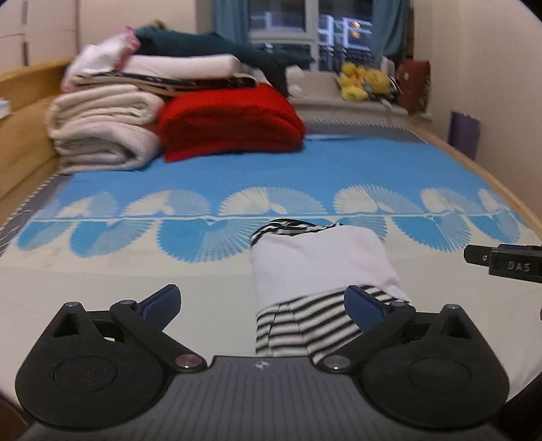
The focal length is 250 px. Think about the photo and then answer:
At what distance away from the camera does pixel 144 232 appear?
1.917 ft

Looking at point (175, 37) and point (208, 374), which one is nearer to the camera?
point (208, 374)

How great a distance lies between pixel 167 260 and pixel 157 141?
64.4 cm

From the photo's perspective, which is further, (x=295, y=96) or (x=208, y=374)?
(x=295, y=96)

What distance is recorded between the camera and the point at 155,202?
698mm

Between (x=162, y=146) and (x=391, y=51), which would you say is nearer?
(x=162, y=146)

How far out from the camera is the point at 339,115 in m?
1.361

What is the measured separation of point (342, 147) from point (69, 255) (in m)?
1.085

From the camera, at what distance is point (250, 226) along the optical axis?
1.969ft

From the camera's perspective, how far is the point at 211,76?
85.5 cm

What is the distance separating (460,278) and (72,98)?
149.6 cm

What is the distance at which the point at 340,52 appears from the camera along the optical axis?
1.813 meters

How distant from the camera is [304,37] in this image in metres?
1.749

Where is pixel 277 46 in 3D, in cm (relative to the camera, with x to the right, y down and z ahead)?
(8.2, -158.0, 180.5)

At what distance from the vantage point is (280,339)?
29.3 centimetres

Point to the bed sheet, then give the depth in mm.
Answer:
(305, 163), 896 mm

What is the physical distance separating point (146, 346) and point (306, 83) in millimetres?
1895

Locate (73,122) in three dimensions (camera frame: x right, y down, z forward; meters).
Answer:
(-0.873, -0.469, 0.806)
